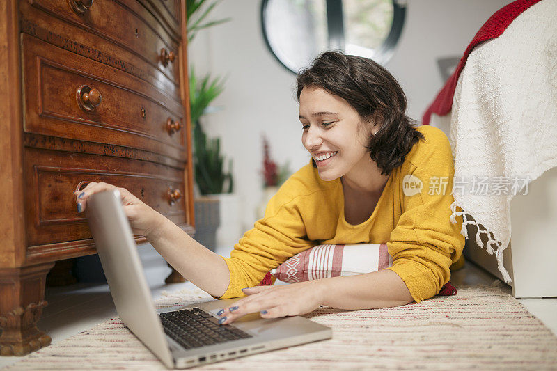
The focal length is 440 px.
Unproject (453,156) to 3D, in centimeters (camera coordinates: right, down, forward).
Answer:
(51, -8, 128)

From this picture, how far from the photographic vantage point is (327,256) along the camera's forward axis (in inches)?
48.4

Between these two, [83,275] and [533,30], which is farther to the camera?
[83,275]

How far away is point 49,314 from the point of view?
119 cm

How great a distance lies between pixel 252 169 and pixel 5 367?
9.12 feet

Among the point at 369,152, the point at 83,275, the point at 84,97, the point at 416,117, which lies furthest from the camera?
the point at 416,117

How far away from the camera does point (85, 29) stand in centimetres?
102

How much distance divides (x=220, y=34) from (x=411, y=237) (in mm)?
2882

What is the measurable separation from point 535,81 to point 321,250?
676 millimetres

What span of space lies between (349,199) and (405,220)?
25cm

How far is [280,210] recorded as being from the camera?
125cm

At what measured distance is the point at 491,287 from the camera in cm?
123

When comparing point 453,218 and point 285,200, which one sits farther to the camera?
point 285,200

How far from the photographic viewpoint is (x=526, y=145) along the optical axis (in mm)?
996

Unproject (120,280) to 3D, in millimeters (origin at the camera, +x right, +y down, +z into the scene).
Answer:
(-304, 182, 853)

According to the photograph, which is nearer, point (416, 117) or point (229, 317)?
point (229, 317)

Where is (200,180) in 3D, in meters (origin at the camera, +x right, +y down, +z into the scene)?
(-0.56, -0.03, 3.19)

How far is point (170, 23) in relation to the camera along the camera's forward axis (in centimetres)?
154

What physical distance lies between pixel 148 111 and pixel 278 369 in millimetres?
877

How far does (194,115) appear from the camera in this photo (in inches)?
116

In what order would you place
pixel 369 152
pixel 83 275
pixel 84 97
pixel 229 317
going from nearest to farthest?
pixel 229 317
pixel 84 97
pixel 369 152
pixel 83 275

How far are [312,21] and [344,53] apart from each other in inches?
96.0

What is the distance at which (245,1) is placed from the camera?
11.3 ft
